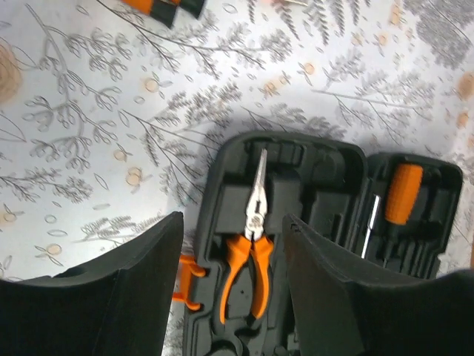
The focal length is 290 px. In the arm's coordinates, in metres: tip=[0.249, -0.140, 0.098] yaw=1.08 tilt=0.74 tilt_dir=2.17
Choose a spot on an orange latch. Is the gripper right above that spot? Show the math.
Orange latch: pixel (189, 270)
Where the gripper would land: (188, 180)
Offset right in the image ≈ -0.008 m
Offset up in the image ≈ -0.063 m
Image right, in the arm's axes = (cos(yaw), sin(yaw)) = (cos(1.08), sin(1.08)) = (0.471, 0.882)
Image up, in the arm's axes = (-sin(yaw), cos(yaw)) = (-0.882, 0.471)
Move = offset right · image right + offset up · image up = -0.008 · (0.471, 0.882) + (-0.063) · (-0.882, 0.471) = (0.052, -0.037) m
New position = tip + move = (0.249, -0.140) + (0.052, -0.037) = (0.301, -0.177) m
Distance to move = √(0.052² + (-0.037)²) = 0.064 m
Lined up (within 0.02 m)? 0.064 ≥ 0.02, so no
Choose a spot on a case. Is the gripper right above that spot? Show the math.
Case: pixel (323, 182)
Where the gripper would land: (188, 180)
Offset right in the image ≈ 0.121 m
Offset up in the image ≈ -0.008 m
Image right, in the arm's axes = (cos(yaw), sin(yaw)) = (cos(1.08), sin(1.08)) = (0.471, 0.882)
Image up, in the arm's axes = (-sin(yaw), cos(yaw)) = (-0.882, 0.471)
Move = offset right · image right + offset up · image up = 0.121 · (0.471, 0.882) + (-0.008) · (-0.882, 0.471) = (0.064, 0.103) m
New position = tip + move = (0.249, -0.140) + (0.064, 0.103) = (0.313, -0.037) m
Distance to move = √(0.064² + 0.103²) = 0.121 m
Lined up (within 0.02 m)? 0.121 ≥ 0.02, so no
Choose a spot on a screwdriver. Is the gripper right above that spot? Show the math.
Screwdriver: pixel (405, 185)
Where the gripper would land: (188, 180)
Offset right in the image ≈ 0.214 m
Offset up in the image ≈ -0.016 m
Image right, in the arm's axes = (cos(yaw), sin(yaw)) = (cos(1.08), sin(1.08)) = (0.471, 0.882)
Image up, in the arm's axes = (-sin(yaw), cos(yaw)) = (-0.882, 0.471)
Move = offset right · image right + offset up · image up = 0.214 · (0.471, 0.882) + (-0.016) · (-0.882, 0.471) = (0.115, 0.181) m
New position = tip + move = (0.249, -0.140) + (0.115, 0.181) = (0.364, 0.041) m
Distance to move = √(0.115² + 0.181²) = 0.214 m
Lined up (within 0.02 m)? 0.214 ≥ 0.02, so no
